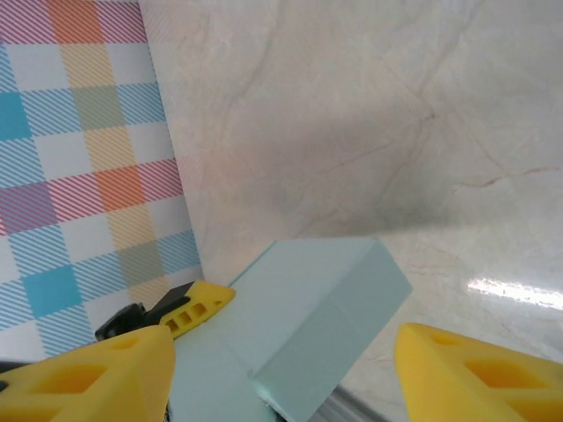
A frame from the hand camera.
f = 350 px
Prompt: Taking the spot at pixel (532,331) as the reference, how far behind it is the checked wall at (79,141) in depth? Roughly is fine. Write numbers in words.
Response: five hundred seven millimetres

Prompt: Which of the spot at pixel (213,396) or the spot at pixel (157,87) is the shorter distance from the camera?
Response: the spot at pixel (213,396)

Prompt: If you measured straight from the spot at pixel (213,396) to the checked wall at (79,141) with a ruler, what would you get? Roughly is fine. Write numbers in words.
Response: six hundred ninety-eight millimetres

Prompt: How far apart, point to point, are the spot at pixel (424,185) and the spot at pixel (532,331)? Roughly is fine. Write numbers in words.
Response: one hundred seven millimetres

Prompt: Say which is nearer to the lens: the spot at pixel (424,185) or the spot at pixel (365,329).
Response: the spot at pixel (365,329)

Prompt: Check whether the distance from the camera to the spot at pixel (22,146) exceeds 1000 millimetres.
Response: no

